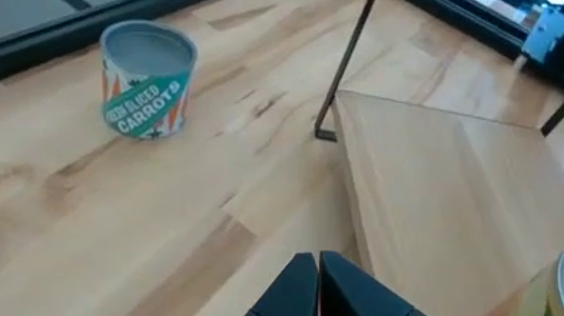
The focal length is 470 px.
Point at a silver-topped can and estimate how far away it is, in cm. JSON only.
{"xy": [146, 50], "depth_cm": 32.4}
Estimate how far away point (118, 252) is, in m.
0.274
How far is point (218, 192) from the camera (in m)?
0.324
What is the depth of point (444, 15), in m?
0.622
